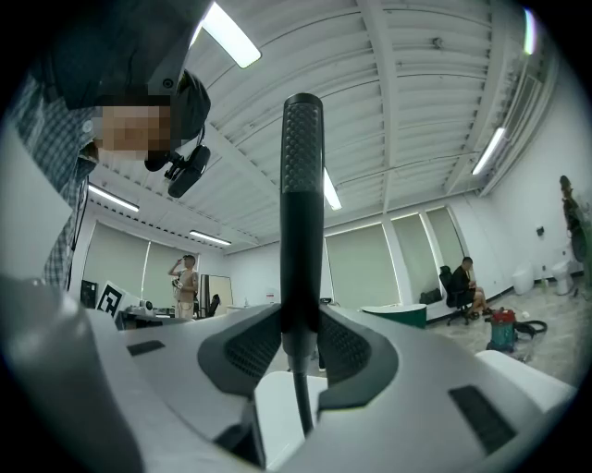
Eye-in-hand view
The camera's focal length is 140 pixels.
Prompt: Report the depth difference of point <366, 293> with respect to point <400, 316>. (Unit: centimeters) Answer in a sentence.
Response: Measured from the camera, point <366, 293> sits behind point <400, 316> by 115 cm.

Prompt: Report the depth difference of point <267, 231> with respect to point <228, 191>. (Unit: centimeters) Answer in a sentence.
Response: Measured from the camera, point <267, 231> sits behind point <228, 191> by 182 cm.

Prompt: Report the depth difference of point <229, 267> with respect to point <219, 285>. (Unit: centimeters) Answer in a sentence.
Response: Measured from the camera, point <229, 267> sits behind point <219, 285> by 73 cm.

Prompt: Let me know the depth of point <229, 289>. (Unit: centimeters) Answer in a sentence.
Response: Looking through the camera, point <229, 289> is about 473 cm away.

Prompt: If I drew a straight line from point <229, 267> to point <366, 293>, how long would it be? (Unit: centimeters) Answer in a sentence.
Response: The distance separating point <229, 267> and point <366, 293> is roughly 494 cm.

